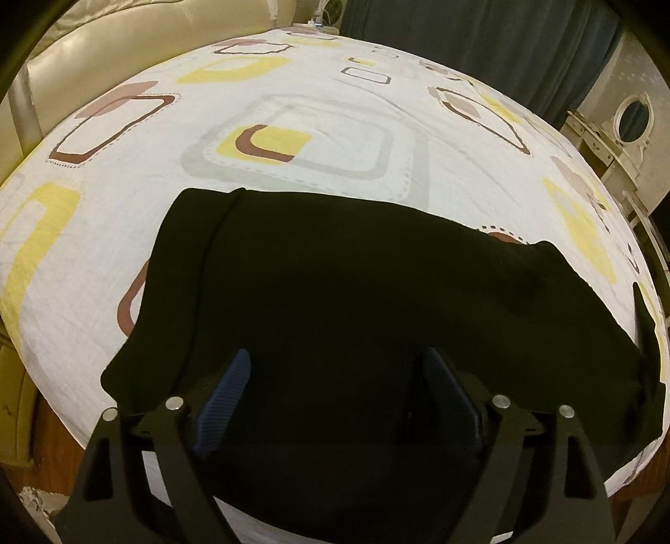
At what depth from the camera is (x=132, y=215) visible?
0.511ft

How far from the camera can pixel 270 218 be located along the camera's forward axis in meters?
0.149

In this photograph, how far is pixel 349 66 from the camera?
46.4 centimetres

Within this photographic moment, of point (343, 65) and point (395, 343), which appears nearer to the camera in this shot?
point (395, 343)

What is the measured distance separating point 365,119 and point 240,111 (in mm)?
164

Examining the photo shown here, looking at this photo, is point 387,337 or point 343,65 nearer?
point 387,337

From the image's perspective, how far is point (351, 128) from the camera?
0.263 meters

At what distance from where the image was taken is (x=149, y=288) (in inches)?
4.71

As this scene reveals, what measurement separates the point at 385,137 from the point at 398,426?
11.34 inches

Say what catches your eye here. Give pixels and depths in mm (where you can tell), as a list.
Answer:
- bed sheet (293, 105): 283 mm
- cream padded headboard (83, 45)
- dark curtain (481, 37)
- oval mirror (632, 116)

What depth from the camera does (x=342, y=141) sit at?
24.4 cm

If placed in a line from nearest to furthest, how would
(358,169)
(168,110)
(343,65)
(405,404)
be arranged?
(405,404) < (358,169) < (168,110) < (343,65)

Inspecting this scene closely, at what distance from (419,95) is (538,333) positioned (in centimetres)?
49.9

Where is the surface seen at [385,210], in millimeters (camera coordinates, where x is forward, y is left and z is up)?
(164, -32, 44)

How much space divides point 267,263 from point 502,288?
0.512 feet

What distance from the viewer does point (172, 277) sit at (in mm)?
125

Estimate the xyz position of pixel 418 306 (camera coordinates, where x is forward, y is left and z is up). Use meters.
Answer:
(0.132, -0.044, -0.016)

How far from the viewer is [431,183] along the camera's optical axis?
9.05 inches
